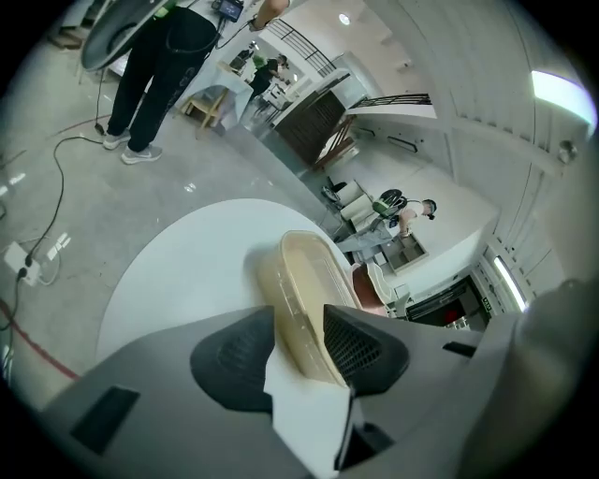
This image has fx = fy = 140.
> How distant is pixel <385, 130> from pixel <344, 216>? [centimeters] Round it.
It comes to 375 centimeters.
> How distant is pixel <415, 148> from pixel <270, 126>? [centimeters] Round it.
It comes to 373 centimeters.
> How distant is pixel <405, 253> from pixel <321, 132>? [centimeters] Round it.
It comes to 489 centimeters.
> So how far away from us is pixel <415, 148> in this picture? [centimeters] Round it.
Depth: 248 centimeters.
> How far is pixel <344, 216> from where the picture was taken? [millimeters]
The depth is 3397 millimeters.
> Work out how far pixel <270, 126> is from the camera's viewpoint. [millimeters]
3212 millimeters.
